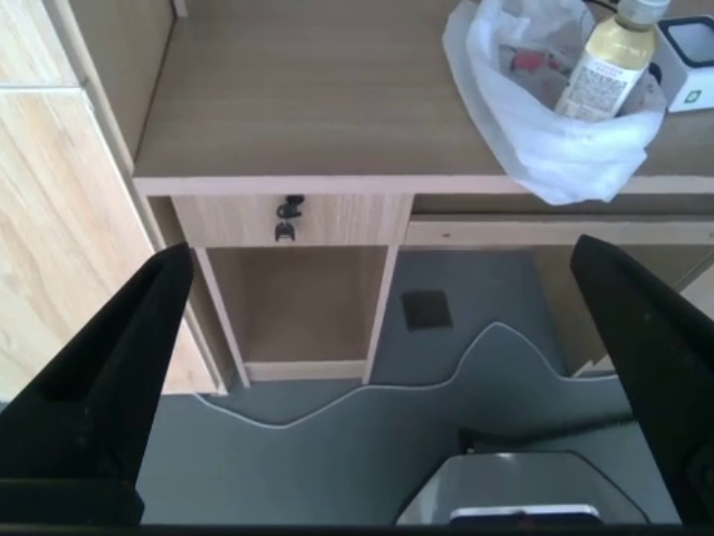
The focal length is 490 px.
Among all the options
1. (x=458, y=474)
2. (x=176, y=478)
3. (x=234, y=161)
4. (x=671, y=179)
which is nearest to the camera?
(x=234, y=161)

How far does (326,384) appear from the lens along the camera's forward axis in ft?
3.74

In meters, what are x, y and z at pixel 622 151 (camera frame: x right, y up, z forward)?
(0.276, 0.121, 0.523)

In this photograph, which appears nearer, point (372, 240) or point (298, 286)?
point (372, 240)

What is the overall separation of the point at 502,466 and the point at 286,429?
1.516 feet

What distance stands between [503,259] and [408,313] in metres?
0.33

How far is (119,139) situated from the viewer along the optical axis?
0.50 meters

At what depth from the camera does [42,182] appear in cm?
51.9

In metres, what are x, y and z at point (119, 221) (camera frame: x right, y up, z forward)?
(-0.288, 0.056, 0.577)

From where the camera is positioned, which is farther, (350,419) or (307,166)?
(350,419)

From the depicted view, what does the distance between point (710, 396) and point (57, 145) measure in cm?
56.1

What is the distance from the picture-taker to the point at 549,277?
1.29 meters

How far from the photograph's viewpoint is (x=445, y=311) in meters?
1.27

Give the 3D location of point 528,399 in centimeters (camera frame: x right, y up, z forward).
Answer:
(40.3, -31.2, 116.1)

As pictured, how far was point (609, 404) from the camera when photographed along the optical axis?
3.862 feet

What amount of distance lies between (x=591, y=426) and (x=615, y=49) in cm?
91.2

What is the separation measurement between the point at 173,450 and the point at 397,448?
49.0 cm

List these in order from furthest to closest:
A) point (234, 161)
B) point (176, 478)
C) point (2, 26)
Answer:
point (176, 478) → point (234, 161) → point (2, 26)

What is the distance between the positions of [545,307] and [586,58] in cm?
89.1

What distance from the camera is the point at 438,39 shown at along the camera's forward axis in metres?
0.73

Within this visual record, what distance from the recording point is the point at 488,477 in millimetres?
859

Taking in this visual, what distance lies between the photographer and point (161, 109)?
59.3cm

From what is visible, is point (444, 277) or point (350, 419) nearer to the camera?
point (350, 419)
